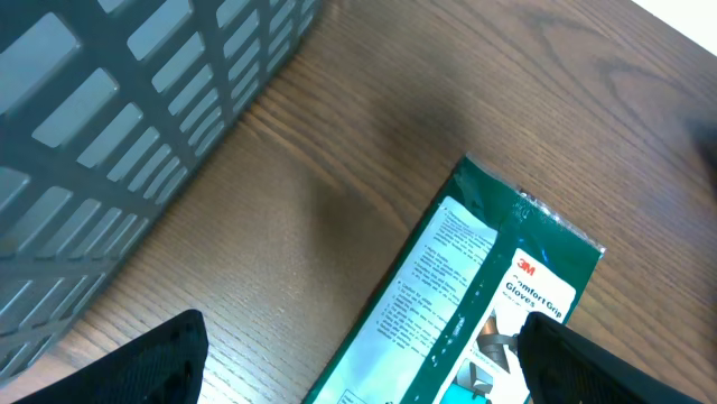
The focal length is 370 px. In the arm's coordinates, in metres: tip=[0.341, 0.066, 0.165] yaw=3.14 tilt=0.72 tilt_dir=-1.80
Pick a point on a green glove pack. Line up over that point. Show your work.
Green glove pack: at (496, 262)
Spot straight below the gripper: (312, 307)
Gap right in the picture ≈ 0.138 m
Gap up in the picture ≈ 0.034 m
Picture right, in the arm's axes = (cos(yaw), sin(yaw)) = (cos(3.14), sin(3.14)) = (-1.000, 0.002)
Picture up, in the arm's axes = (-sin(yaw), cos(yaw)) = (-0.002, -1.000)
Move = gap right * picture right + gap up * picture up = 0.138 * (-1.000, 0.002) + 0.034 * (-0.002, -1.000) = (-0.138, -0.034) m
Goal = tip + move = (0.341, 0.066) + (-0.138, -0.034) = (0.203, 0.032) m
Distance to move = sqrt((-0.138)^2 + (-0.034)^2) = 0.142 m
Already lined up (within 0.02 m)? 0.142 >= 0.02, so no
